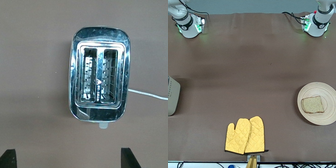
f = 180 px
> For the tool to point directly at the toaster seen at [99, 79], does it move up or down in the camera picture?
up
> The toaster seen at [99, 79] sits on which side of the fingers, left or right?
right
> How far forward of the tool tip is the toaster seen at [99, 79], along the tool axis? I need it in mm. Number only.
306
